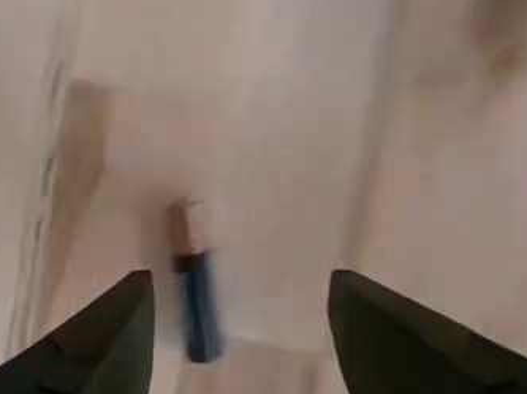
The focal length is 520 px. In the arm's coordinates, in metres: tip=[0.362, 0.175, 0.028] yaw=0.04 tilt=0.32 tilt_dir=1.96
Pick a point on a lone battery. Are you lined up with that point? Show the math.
Lone battery: at (192, 280)
Where the gripper would land: (253, 259)
Error right in the image ≈ -0.017 m
Error up in the image ≈ -0.005 m
Image right, in the arm's axes = (cos(yaw), sin(yaw)) = (cos(0.04), sin(0.04)) = (0.999, 0.040)
Image up, in the arm's axes = (-sin(yaw), cos(yaw)) = (-0.040, 0.999)
Move = error right × image right + error up × image up = -0.017 × (0.999, 0.040) + (-0.005) × (-0.040, 0.999) = (-0.017, -0.006) m
Target = tip + move = (0.362, 0.175) + (-0.017, -0.006) = (0.345, 0.169) m
Length of the move = √((-0.017)² + (-0.006)²) = 0.018 m
Lined up (within 0.02 m)? 0.018 < 0.02, so yes
